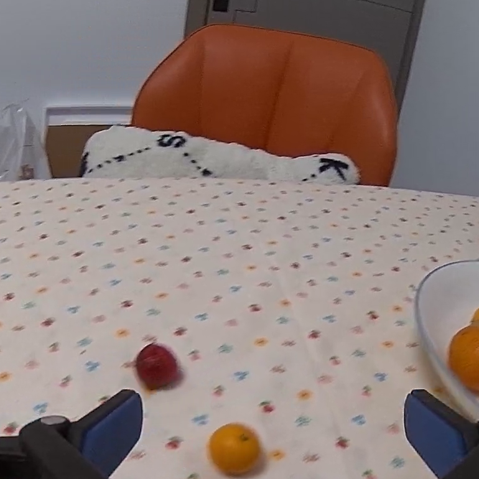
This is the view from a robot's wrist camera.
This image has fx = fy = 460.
Q: Planning a pinch grasp on the red fruit at (157,366): how wide is it, in centimetres? Number only.
A: 2.2
Q: How far does the red fruit at (157,366) lie from the point of view of this shot, in centimetres? Number only.
A: 24.4
